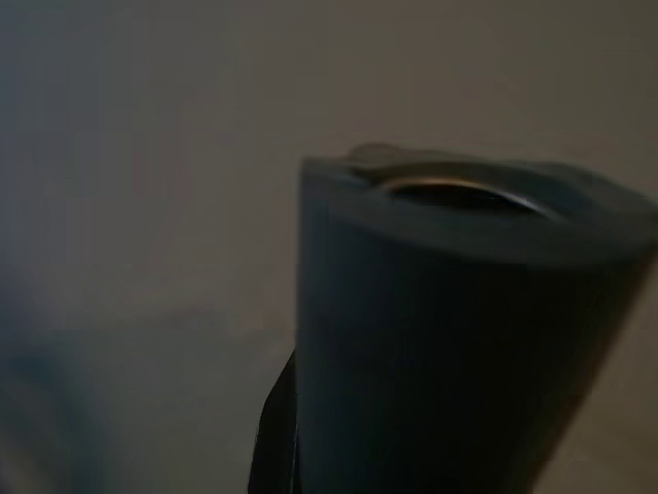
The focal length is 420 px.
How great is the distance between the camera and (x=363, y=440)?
6.5 cm

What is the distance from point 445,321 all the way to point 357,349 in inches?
0.82

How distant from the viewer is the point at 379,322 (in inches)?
3.18

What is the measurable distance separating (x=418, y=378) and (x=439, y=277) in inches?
0.99

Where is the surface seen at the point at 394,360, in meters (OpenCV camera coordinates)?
(0.011, 0.021, 0.073)

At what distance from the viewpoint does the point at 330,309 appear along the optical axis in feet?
0.289

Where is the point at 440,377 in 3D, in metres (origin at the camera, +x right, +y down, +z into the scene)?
(0.020, 0.024, 0.075)

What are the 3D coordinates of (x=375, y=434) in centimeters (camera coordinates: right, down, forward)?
(0.7, 3.0, 6.5)

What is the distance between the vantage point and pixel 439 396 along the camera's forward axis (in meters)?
0.073

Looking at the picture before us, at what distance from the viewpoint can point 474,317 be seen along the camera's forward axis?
0.302ft

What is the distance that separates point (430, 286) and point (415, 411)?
2.8 cm

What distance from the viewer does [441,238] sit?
0.095 metres

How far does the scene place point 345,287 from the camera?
0.301 feet

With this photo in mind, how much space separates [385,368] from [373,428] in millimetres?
10

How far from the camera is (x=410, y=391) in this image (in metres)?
0.070

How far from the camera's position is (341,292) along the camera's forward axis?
0.298ft
